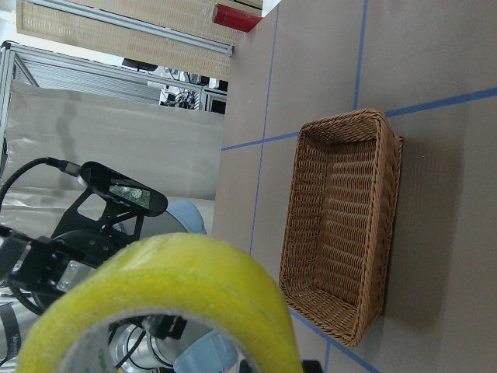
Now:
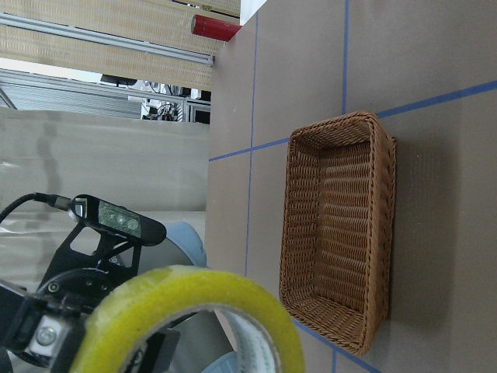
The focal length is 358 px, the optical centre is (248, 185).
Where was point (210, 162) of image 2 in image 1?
[222, 151]
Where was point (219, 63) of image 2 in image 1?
[238, 53]
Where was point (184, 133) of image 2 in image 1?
[199, 121]
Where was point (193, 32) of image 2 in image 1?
[215, 21]
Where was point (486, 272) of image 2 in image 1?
[479, 274]
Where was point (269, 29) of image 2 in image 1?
[289, 22]
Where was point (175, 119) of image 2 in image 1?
[192, 107]
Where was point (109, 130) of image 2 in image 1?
[126, 113]
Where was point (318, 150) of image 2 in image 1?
[326, 145]
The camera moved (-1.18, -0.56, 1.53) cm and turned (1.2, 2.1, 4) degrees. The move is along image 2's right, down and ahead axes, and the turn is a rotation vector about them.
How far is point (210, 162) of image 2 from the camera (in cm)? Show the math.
In image 1: (222, 151)
Lens distortion: small
Without the rotation = (222, 151) rotated by (-1.2, -2.1, -4) degrees = (207, 161)
Shift in x = 207 − 210 = -3 px, too small to triangulate
Estimated depth ≈ 140.9 cm
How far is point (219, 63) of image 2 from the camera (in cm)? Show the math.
In image 1: (238, 53)
Lens distortion: small
Without the rotation = (238, 53) rotated by (-1.2, -2.1, -4) degrees = (216, 63)
Shift in x = 216 − 219 = -3 px, too small to triangulate
Estimated depth ≈ 134.9 cm
